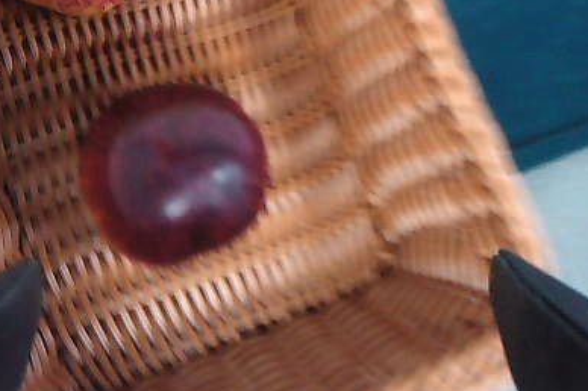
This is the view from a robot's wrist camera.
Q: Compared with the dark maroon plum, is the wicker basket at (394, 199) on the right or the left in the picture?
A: right
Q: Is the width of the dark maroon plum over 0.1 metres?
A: no
